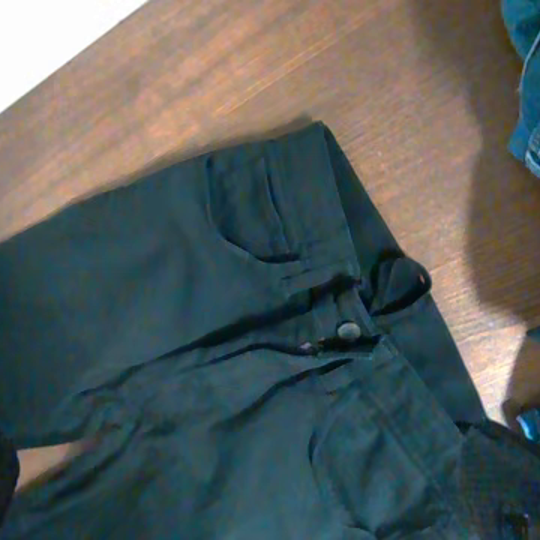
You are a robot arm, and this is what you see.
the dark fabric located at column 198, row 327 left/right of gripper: Left.
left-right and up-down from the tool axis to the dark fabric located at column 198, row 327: 0.03 m to the left, 0.15 m down.
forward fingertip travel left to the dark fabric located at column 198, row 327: 0.29 m.
